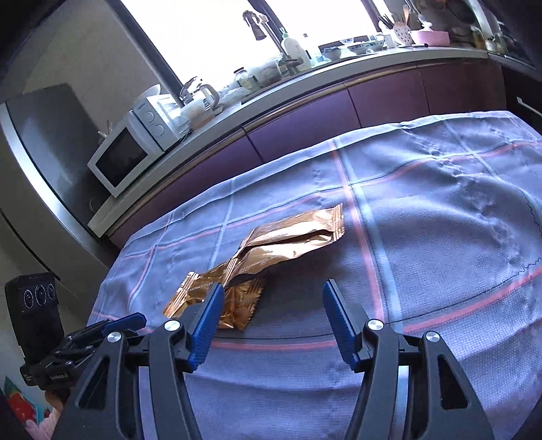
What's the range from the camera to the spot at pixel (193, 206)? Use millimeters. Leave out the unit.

354

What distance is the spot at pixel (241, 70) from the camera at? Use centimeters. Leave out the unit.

82.3

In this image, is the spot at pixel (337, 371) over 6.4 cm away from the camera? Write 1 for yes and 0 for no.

1

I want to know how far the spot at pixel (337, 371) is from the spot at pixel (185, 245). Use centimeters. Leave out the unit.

26.2

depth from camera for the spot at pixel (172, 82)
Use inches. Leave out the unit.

33.4

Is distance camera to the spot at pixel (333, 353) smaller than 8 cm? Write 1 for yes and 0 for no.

0

